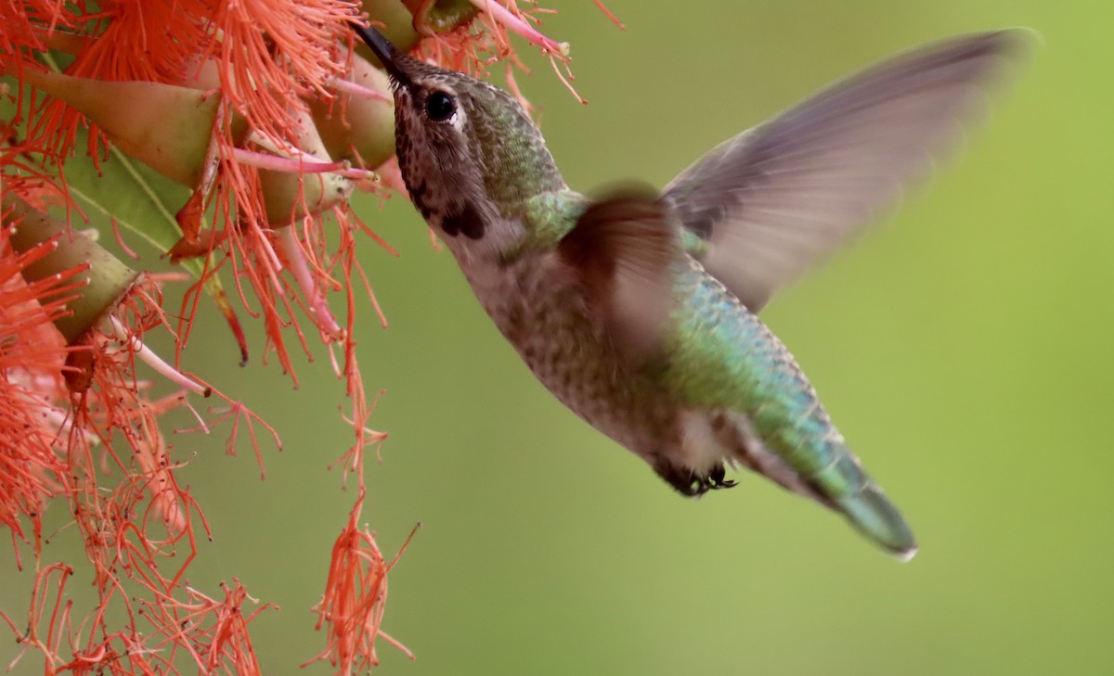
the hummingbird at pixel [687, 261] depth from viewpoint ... 9.0 in
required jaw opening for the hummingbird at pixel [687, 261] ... 2.0 in
